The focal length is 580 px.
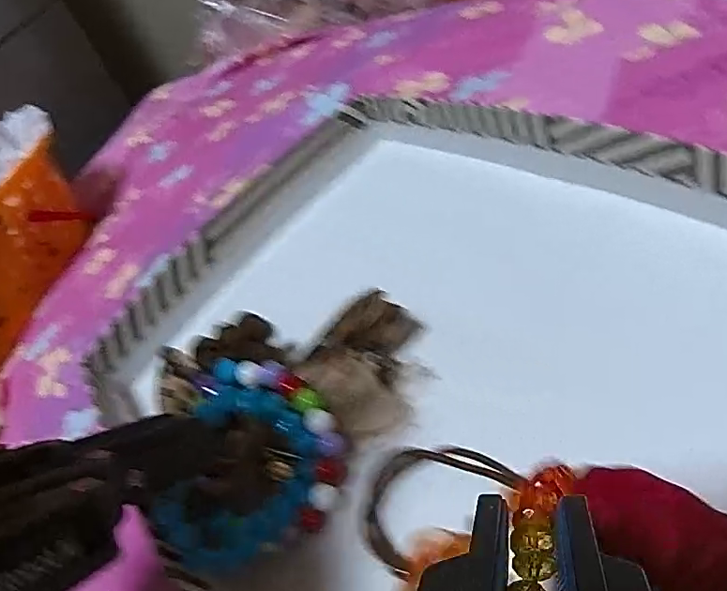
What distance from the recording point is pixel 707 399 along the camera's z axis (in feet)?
0.49

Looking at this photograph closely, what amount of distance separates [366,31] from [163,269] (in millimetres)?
426

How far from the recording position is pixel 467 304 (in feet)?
0.75

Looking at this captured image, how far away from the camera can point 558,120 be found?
0.23 m

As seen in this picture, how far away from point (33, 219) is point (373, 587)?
50.6 centimetres

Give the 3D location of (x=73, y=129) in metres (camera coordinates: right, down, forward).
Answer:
(-0.709, -0.399, 1.221)

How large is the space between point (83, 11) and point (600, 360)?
74.84 inches

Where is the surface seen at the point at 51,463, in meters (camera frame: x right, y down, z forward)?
(-0.098, 0.045, 0.152)

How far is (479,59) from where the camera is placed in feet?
1.35

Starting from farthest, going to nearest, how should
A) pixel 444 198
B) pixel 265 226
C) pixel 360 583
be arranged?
1. pixel 265 226
2. pixel 444 198
3. pixel 360 583

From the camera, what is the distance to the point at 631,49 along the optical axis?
12.60 inches

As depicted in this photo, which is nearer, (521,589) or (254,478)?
(521,589)

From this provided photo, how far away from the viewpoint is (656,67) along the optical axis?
10.76 inches

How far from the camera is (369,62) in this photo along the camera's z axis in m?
0.52

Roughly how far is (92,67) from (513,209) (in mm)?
1360

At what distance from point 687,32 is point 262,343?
0.32m

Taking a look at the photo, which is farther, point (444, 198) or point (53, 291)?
point (53, 291)

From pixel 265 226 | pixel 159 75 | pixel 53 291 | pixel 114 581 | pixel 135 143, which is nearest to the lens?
pixel 114 581

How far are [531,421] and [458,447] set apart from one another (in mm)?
26

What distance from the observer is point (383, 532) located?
17.6 cm

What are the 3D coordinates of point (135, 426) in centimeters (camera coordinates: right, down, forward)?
(-7.4, 3.8, 17.1)

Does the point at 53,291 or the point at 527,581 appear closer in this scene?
the point at 527,581

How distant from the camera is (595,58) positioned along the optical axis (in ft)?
1.09
